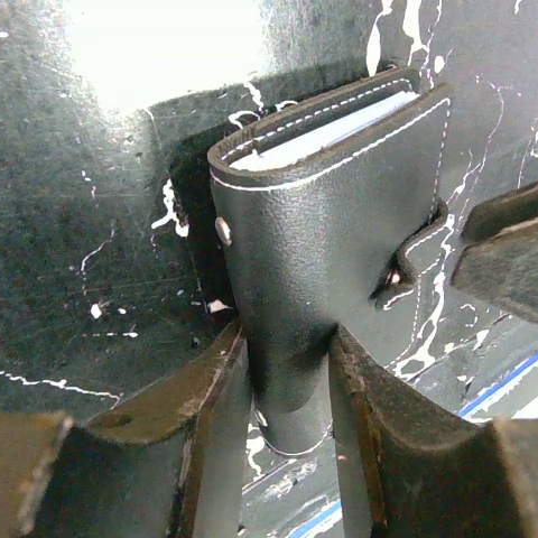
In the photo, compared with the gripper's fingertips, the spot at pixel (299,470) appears lower.
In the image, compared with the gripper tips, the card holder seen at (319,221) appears higher.
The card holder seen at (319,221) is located 5 cm from the end effector's fingertips.
